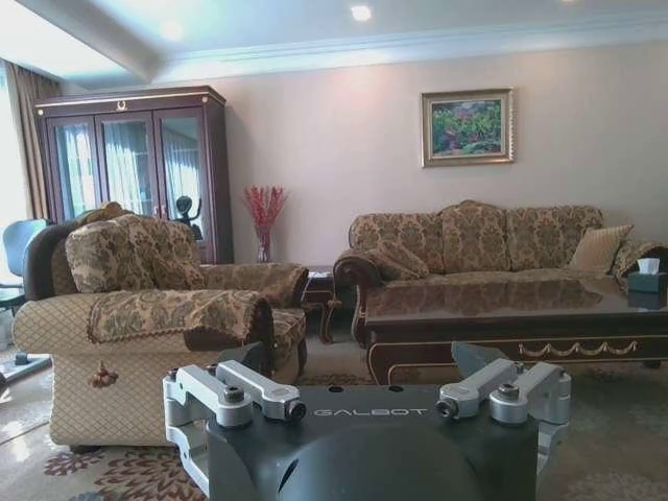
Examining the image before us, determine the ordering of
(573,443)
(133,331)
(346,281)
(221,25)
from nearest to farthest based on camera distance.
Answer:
(133,331) < (573,443) < (346,281) < (221,25)

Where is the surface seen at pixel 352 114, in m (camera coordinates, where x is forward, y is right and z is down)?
(3.683, 0.151, -1.273)

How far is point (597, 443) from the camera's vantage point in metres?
1.595

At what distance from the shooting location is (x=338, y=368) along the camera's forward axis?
2525 mm

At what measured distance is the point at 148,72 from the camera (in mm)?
3756

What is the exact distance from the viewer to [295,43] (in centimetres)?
363.7

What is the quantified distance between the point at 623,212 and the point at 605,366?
72.56 inches

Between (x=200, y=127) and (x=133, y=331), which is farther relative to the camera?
(x=200, y=127)

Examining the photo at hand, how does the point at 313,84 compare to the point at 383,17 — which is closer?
the point at 383,17

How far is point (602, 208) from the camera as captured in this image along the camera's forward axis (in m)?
3.564

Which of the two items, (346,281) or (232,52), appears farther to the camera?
(232,52)

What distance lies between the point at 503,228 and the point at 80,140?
366.7cm

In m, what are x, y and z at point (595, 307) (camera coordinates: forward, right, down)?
(1.678, 1.069, 0.210)

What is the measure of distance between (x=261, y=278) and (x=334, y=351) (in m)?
0.846

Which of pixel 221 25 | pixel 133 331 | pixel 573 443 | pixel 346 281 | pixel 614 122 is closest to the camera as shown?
pixel 133 331

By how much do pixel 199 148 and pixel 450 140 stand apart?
2.156m

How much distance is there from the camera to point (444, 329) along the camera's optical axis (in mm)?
1645

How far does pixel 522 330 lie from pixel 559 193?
2.465 metres

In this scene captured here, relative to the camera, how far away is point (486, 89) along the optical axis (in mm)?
3539

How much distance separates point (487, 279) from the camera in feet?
10.053

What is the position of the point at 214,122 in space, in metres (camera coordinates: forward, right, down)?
(3.496, -1.029, -1.140)

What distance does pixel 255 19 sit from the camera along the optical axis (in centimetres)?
320.2

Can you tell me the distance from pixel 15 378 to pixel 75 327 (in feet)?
5.384
